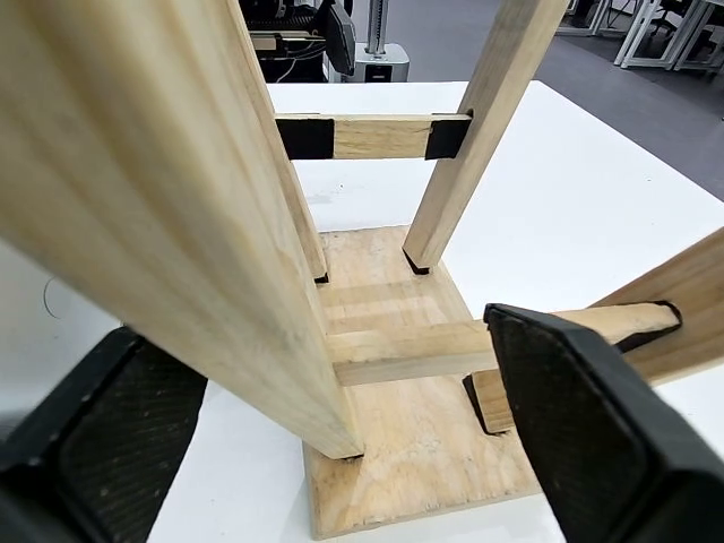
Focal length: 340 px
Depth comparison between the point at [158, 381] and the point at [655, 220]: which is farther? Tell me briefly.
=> The point at [655, 220], it's more distant.
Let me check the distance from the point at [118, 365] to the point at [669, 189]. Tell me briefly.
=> That's roughly 586 millimetres.
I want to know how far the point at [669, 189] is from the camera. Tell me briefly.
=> It's about 429 millimetres away.
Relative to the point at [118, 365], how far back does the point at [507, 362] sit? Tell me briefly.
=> That's about 24 millimetres.
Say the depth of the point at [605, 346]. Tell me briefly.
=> I'd say 65 millimetres.
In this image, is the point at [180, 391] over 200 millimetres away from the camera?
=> No.
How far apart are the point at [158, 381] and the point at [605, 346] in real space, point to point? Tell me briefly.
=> About 89 millimetres apart.
